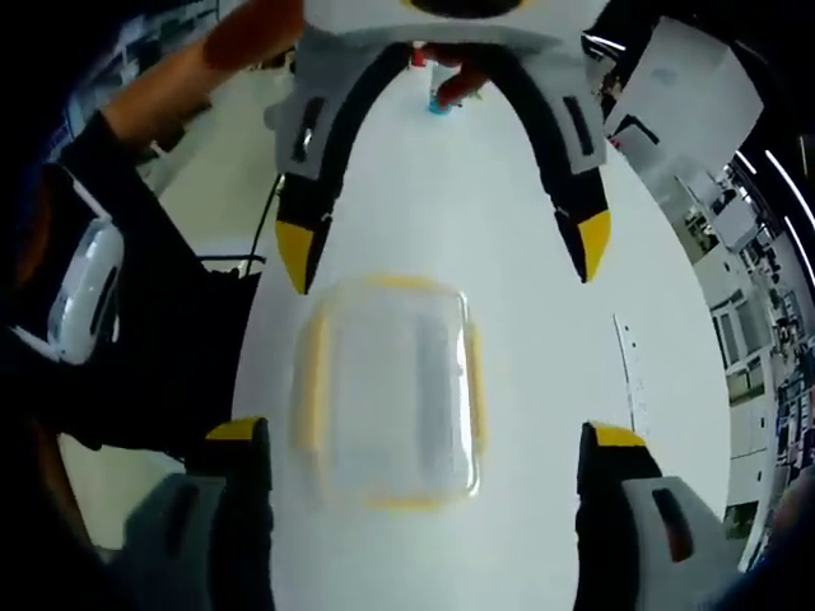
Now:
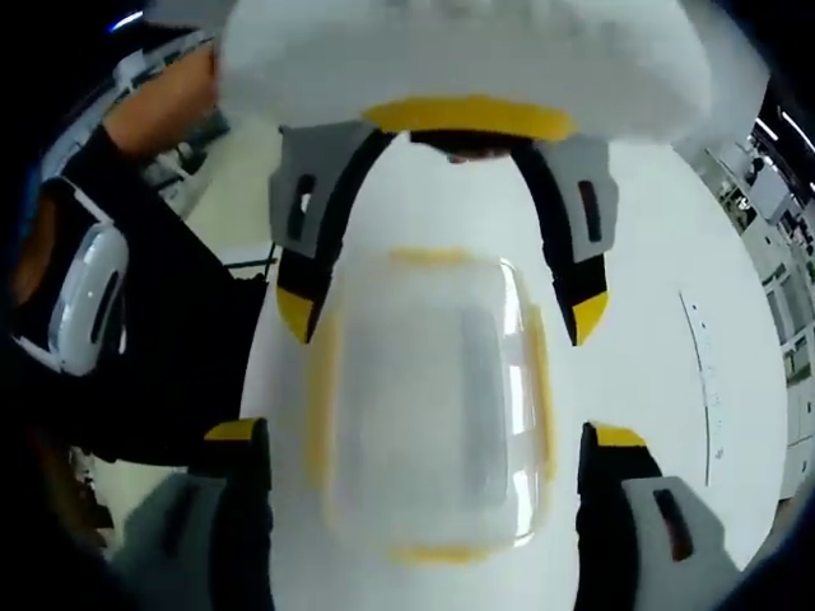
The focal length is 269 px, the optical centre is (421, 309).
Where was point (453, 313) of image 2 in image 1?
[413, 324]
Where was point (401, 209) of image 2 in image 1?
[374, 229]
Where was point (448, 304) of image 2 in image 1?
[409, 317]
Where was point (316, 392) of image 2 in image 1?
[301, 384]
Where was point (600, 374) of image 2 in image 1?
[530, 380]
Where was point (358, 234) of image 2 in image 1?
[336, 249]
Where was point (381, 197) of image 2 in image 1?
[357, 216]
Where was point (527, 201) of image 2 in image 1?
[484, 229]
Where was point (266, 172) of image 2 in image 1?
[240, 158]
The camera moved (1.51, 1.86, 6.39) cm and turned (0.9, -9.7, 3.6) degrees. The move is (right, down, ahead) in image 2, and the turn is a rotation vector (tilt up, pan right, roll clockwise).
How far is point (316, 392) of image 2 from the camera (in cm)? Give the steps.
Match in image 1: (301, 384)
Lens distortion: too large to triangulate
Estimated depth ~ 22.8 cm
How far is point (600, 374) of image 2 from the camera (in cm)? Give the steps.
Match in image 1: (530, 380)
Lens distortion: too large to triangulate
Estimated depth ~ 22.5 cm
